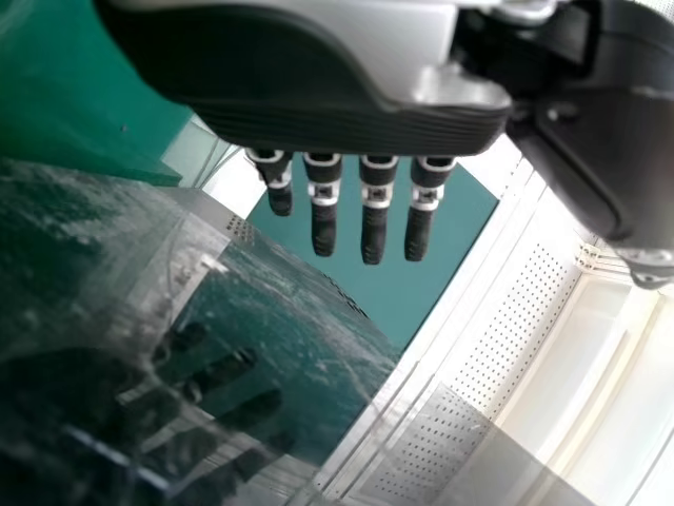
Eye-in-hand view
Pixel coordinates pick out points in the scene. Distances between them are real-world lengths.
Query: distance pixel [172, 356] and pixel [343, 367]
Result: 4.1 inches
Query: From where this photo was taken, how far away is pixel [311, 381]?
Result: 5.5 inches
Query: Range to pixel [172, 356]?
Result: 3.5 inches
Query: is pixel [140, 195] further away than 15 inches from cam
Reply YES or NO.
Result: NO
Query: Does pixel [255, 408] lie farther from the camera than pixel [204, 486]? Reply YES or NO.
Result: YES
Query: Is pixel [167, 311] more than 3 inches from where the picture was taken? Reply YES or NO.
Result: YES
